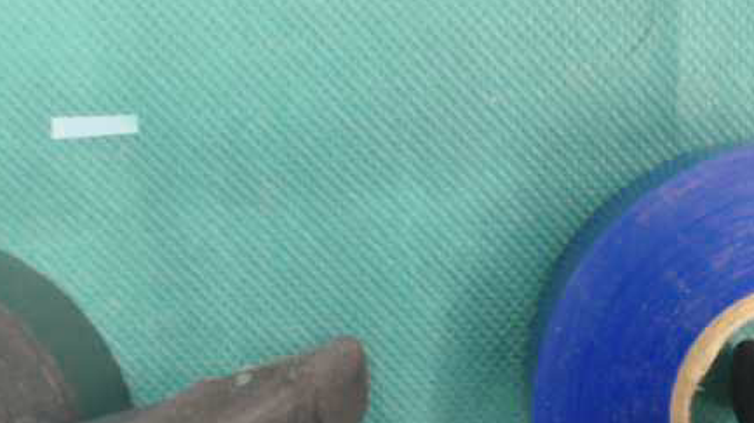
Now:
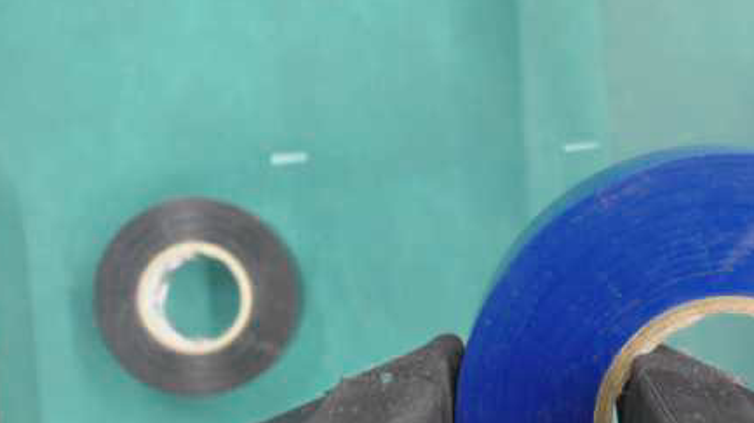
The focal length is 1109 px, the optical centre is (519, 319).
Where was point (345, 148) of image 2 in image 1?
[238, 103]
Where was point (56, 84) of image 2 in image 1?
out of view
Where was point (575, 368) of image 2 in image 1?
moved
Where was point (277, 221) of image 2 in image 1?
[73, 277]
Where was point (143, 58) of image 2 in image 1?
out of view
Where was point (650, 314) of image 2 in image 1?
moved
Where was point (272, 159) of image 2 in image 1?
[57, 124]
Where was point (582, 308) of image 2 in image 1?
moved
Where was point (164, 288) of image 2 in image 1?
out of view
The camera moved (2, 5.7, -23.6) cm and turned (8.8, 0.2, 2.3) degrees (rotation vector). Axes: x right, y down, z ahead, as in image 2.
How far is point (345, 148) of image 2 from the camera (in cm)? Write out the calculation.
Same point in image 1: (238, 103)
Lens distortion: small
Corrected for the turn = (238, 103) rotated by (-8.8, -0.2, -2.3) degrees = (234, 287)
Parallax in y = 287 − 148 = 139 px
Pixels from centre = 287 − 319 = -32 px
Depth = (focal length × move down − pixels from centre × move ahead) / parallax = (1109 × 5.7 − (-32) × (-23.6)) / 139 = (6321.3 − 755.2) / 139 = 5566.1 / 139 = 40.0 cm
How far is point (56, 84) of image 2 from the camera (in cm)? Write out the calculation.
Same point in image 1: out of view, so can't triangulate
Depth by eye ≈ 39.3 cm
